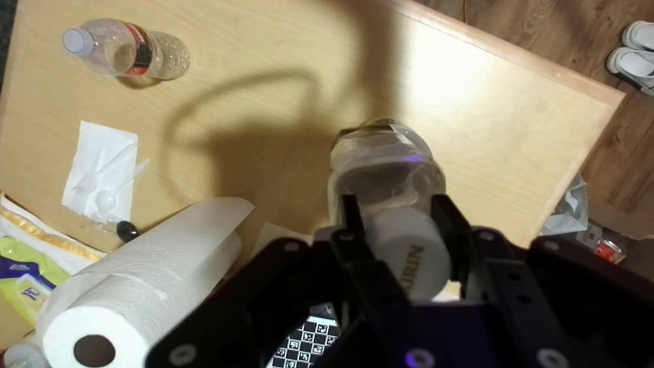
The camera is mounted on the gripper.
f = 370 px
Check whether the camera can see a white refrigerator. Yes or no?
no
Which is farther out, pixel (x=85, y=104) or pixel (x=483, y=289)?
pixel (x=85, y=104)
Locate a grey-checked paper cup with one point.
No grey-checked paper cup in view, so I can't say.
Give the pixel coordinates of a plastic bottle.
(x=387, y=170)
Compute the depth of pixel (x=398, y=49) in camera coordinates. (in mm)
around 546 mm
